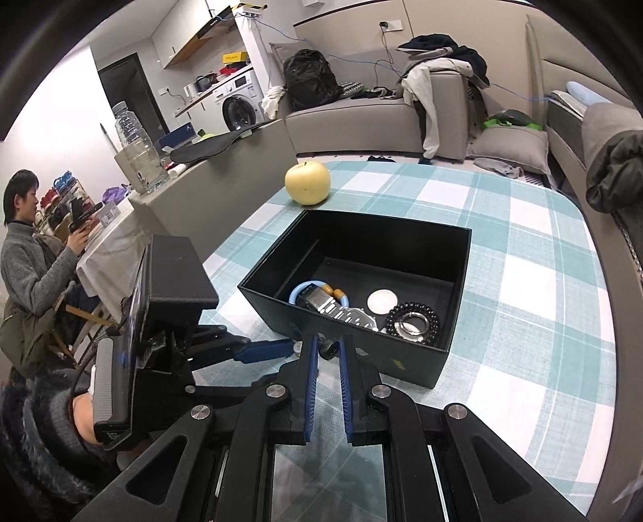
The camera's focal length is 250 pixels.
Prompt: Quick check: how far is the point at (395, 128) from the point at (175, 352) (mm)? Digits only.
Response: 1391

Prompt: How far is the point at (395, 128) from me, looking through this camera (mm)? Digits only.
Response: 1119

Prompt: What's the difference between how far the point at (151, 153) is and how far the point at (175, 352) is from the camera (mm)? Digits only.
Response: 269

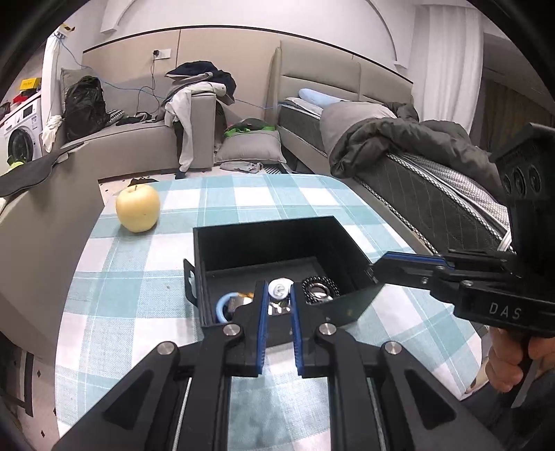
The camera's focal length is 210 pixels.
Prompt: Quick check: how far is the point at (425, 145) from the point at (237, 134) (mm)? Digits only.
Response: 1309

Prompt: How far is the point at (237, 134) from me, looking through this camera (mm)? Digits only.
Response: 1458

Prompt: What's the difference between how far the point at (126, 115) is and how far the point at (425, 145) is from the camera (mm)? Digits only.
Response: 669

